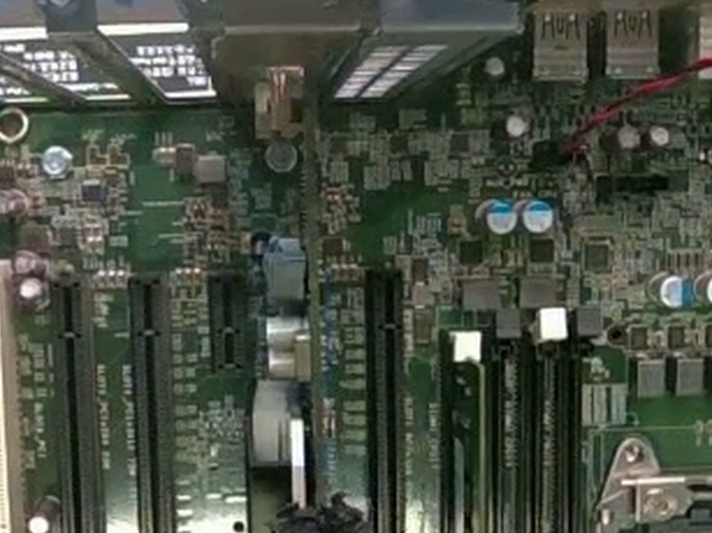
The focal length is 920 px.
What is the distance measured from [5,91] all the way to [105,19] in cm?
8.0

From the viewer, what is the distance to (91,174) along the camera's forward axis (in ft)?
0.766

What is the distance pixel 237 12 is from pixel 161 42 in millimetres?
21

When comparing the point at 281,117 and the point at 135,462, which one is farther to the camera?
the point at 135,462

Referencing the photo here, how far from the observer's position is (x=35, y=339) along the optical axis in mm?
234

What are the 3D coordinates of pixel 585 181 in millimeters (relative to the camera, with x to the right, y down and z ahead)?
(60, -22, 246)

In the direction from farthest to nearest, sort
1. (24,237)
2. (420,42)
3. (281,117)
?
(24,237)
(281,117)
(420,42)

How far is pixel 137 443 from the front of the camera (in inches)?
9.40

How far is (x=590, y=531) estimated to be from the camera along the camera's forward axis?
0.253 metres

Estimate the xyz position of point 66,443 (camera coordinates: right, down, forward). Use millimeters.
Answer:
(-76, 47, 235)

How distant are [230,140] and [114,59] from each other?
0.082 meters

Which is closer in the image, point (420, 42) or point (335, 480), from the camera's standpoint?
point (420, 42)

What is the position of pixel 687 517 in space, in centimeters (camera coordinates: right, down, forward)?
(8.9, 6.8, 25.6)

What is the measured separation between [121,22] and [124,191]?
109 mm

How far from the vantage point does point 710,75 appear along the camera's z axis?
220 mm

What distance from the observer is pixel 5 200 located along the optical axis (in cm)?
22.3

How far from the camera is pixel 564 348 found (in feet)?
0.789

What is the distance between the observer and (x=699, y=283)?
248 millimetres

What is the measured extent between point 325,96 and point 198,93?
0.032 m

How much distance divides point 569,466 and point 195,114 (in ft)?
0.448

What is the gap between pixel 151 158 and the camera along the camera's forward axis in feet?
0.770

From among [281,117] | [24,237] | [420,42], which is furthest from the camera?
[24,237]
